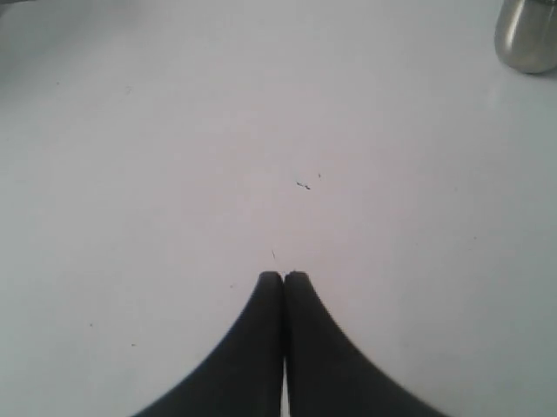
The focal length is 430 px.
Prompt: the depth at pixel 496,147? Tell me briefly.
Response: Close to 341 mm.

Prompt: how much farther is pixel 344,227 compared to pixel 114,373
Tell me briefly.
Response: It's 48 mm farther away.

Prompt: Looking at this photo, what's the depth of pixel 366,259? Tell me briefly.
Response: I'd estimate 287 mm.

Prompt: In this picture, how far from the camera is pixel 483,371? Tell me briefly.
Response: Approximately 229 mm.

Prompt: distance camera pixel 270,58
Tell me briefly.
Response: It's about 489 mm away.

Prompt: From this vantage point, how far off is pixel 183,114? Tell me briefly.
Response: Around 438 mm.

